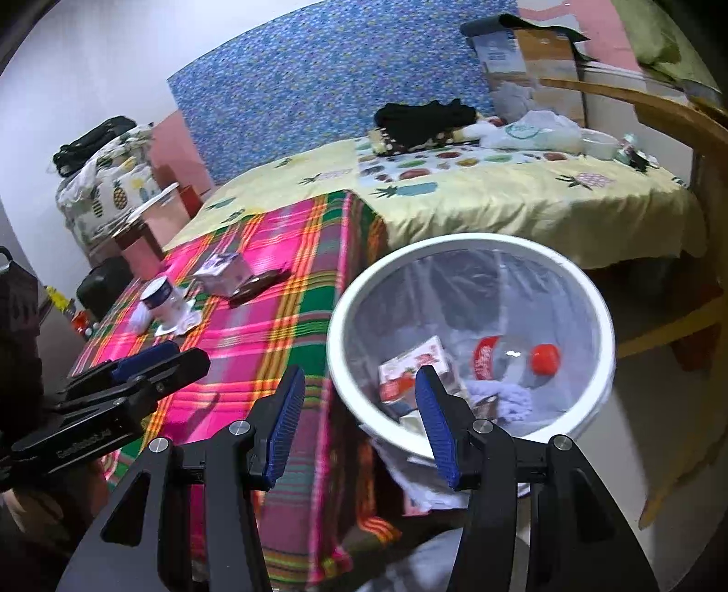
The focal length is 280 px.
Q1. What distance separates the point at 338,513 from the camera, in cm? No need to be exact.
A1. about 15 cm

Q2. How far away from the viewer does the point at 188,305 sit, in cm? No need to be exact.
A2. about 34 cm

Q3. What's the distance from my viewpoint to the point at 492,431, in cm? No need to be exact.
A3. about 7 cm

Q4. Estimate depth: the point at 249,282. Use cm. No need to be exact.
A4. about 31 cm

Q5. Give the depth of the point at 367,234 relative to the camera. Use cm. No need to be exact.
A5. about 47 cm

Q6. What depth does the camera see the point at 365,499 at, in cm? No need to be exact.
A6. about 20 cm

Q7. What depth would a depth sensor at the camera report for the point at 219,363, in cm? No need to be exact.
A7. about 25 cm

